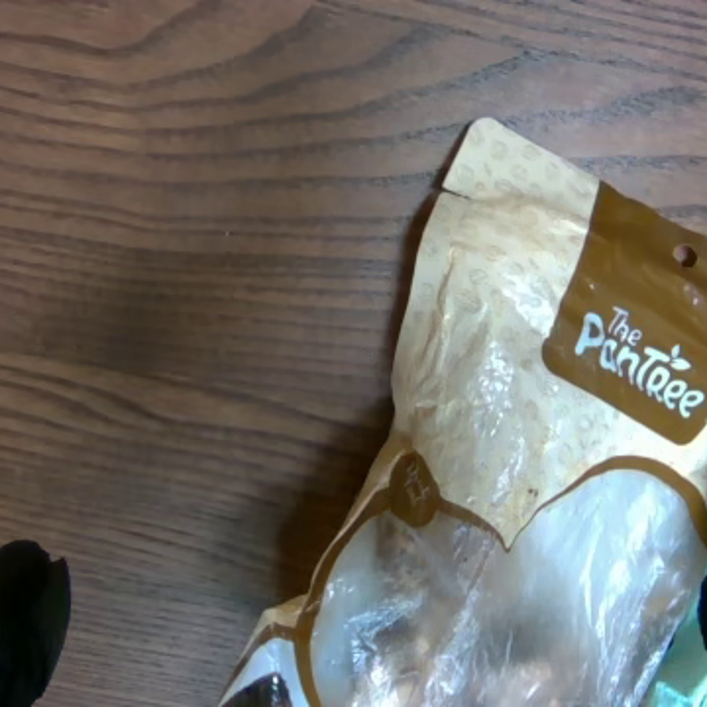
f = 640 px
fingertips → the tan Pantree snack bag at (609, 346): 4.7 in
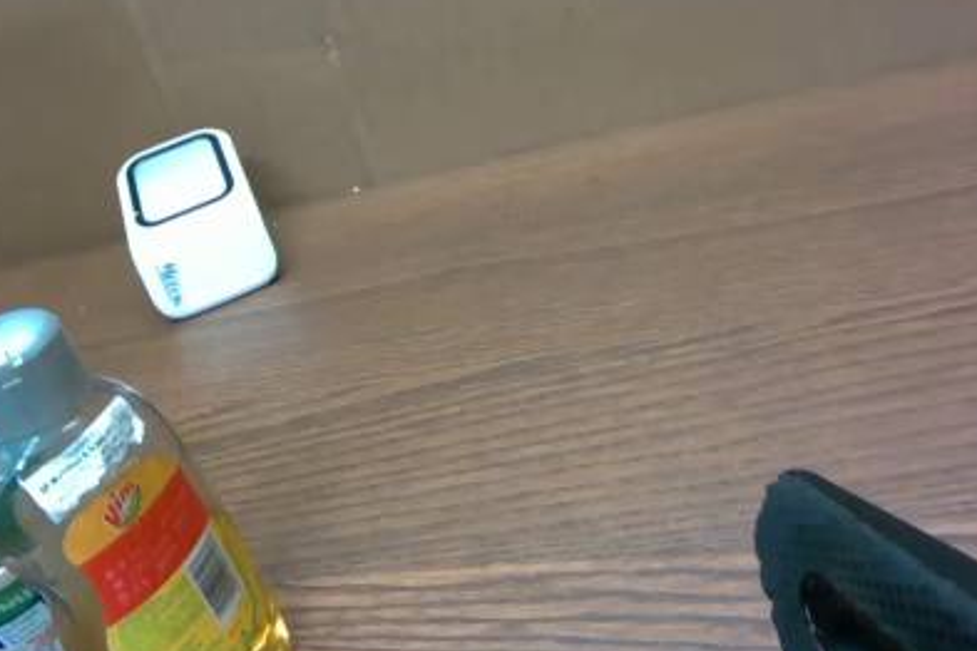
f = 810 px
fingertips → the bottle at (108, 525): 6.4 in
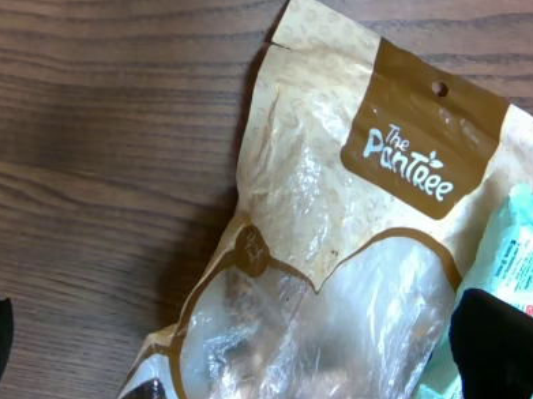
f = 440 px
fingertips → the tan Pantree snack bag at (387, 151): 4.6 in
